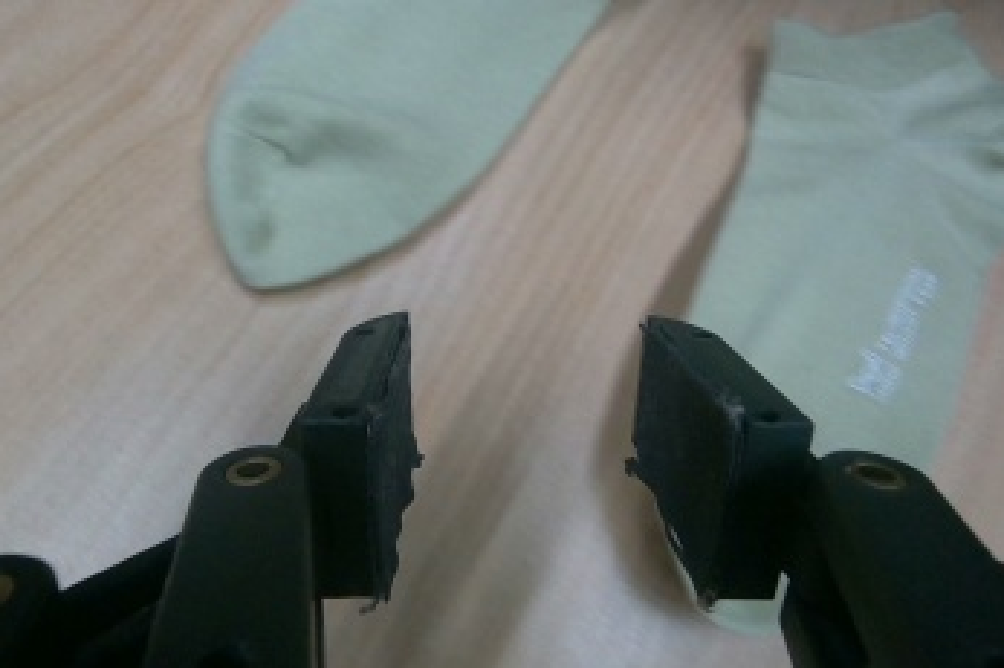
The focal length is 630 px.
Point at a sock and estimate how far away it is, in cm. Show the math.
Position in the image: (912, 151)
Edge pixels: (746, 165), (982, 282)
Span in the image = √((982 - 746)² + (282 - 165)²) = 263 px
True span ≈ 7.2 cm
Depth = focal length × true span / span in the image = 630 × 7.2 / 263 = 17.2 cm
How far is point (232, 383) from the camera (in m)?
0.15
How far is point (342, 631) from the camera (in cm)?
13.8
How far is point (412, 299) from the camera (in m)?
0.16
